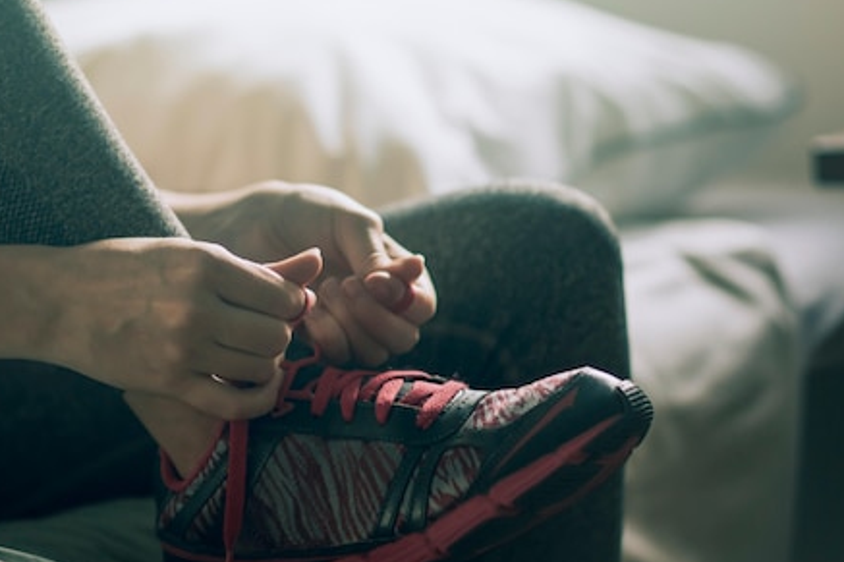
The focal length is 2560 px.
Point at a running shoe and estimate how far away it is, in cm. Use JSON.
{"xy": [377, 487], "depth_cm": 132.6}
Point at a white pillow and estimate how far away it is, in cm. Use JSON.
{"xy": [410, 82], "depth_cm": 198.2}
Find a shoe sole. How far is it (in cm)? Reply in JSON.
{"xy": [410, 551], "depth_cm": 130.5}
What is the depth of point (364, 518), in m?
1.326
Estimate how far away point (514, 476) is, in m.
1.273
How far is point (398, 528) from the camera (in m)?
1.310
